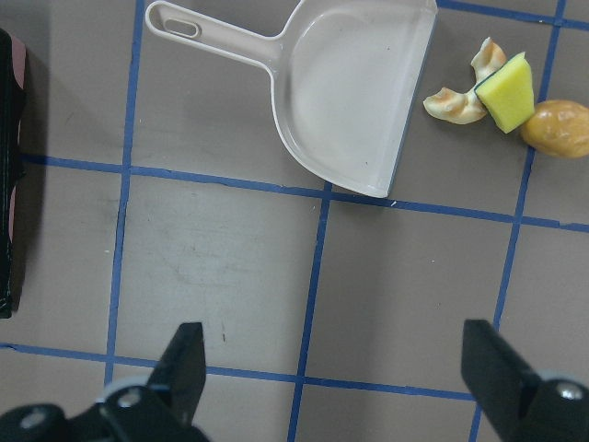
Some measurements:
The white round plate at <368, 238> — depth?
not in view
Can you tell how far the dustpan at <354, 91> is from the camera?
about 19.8 inches
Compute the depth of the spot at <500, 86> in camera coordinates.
about 17.6 inches
